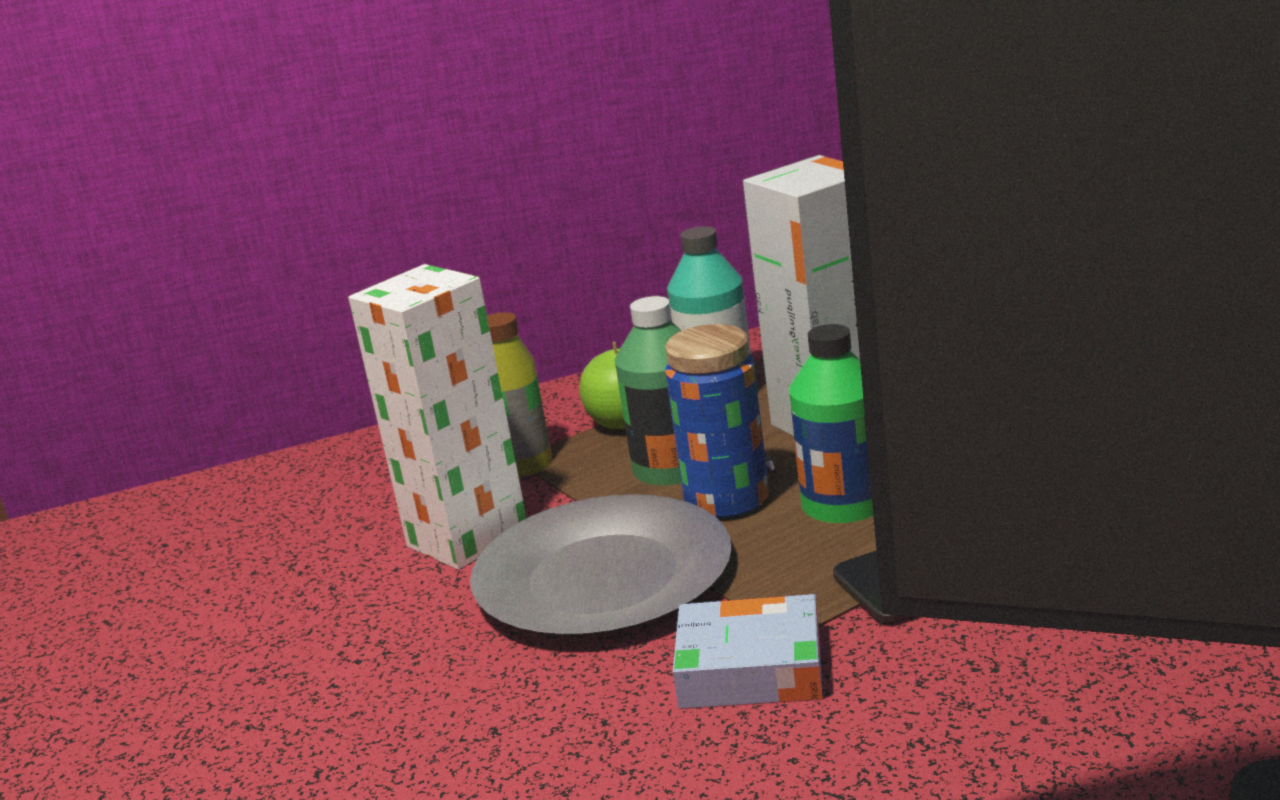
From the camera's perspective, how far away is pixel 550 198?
1557 mm

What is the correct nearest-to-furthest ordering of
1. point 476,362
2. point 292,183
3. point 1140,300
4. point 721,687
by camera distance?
point 1140,300, point 721,687, point 476,362, point 292,183

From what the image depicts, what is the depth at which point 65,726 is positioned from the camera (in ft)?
3.315

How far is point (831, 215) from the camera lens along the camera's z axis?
1144 mm

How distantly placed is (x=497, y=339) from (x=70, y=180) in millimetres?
487

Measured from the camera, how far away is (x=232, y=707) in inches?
39.50

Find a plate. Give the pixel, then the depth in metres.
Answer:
(600, 564), 1.091 metres

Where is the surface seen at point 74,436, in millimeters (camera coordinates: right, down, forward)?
(-555, 36, 1495)

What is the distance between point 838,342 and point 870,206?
1.351 feet

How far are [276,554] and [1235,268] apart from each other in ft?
2.610

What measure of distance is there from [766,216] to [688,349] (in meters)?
0.144

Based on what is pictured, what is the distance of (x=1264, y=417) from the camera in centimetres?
63.6

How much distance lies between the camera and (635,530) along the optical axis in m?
1.125

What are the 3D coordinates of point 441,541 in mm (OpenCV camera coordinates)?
(-147, 105, 1126)

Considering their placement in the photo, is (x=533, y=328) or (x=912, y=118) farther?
(x=533, y=328)

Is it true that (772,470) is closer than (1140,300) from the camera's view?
No

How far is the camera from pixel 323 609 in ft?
3.612

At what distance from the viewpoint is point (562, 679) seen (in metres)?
0.979
